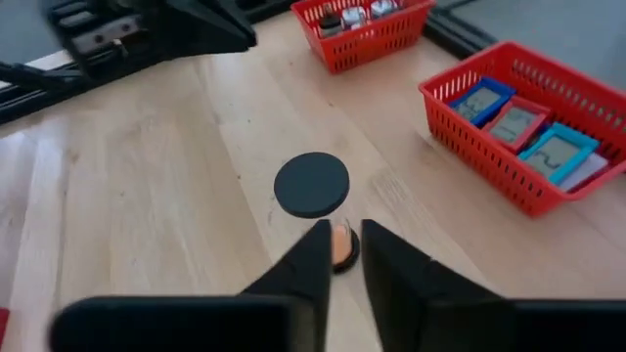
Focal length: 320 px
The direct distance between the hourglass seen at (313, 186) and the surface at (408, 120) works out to 7.7 in.
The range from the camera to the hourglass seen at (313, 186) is 7.7 in.
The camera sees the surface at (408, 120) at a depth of 13.7 in.
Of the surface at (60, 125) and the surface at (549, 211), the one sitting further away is the surface at (60, 125).
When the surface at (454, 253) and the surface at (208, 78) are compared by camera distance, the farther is the surface at (208, 78).
